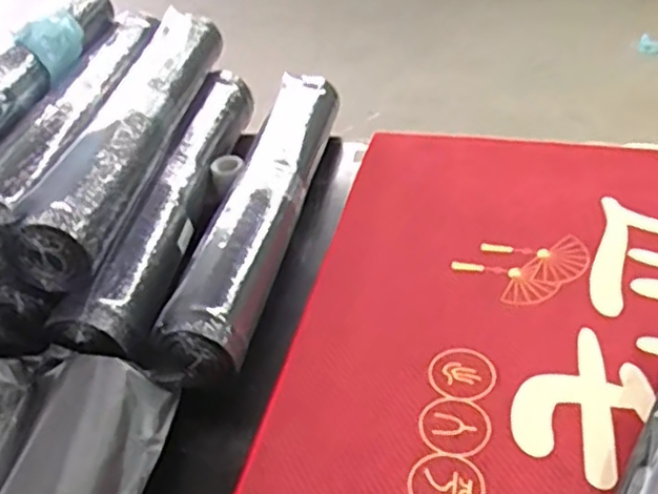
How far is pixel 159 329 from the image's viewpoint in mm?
720

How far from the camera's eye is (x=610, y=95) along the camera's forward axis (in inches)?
88.12

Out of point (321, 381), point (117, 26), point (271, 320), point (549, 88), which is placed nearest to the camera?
point (321, 381)

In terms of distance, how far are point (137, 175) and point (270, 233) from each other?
0.575 feet

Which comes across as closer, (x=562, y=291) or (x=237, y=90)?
(x=562, y=291)

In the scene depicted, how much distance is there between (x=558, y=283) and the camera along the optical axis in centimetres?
82.7

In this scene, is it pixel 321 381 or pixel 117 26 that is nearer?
pixel 321 381

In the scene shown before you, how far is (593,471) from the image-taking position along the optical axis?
65.0 centimetres

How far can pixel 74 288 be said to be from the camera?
76.1 cm

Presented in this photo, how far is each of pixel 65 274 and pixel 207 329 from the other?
17.2 cm

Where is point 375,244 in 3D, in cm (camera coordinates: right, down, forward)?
(5.9, -0.3, 88.1)

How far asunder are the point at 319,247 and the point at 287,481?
37.4 centimetres

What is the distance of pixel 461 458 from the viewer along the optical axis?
675mm

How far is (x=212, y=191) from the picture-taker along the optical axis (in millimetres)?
951

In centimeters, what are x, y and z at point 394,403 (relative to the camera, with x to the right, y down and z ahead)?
(6.8, 16.2, 72.8)

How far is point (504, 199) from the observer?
3.092ft

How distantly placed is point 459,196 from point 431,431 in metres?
0.364

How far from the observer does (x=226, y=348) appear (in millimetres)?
741

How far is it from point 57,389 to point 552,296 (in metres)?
0.548

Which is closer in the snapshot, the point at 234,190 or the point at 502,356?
the point at 502,356

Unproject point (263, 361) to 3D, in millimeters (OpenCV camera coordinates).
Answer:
(-74, 128, 785)

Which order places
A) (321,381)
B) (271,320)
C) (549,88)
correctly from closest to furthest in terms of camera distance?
(321,381), (271,320), (549,88)

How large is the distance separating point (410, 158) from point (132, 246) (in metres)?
0.421
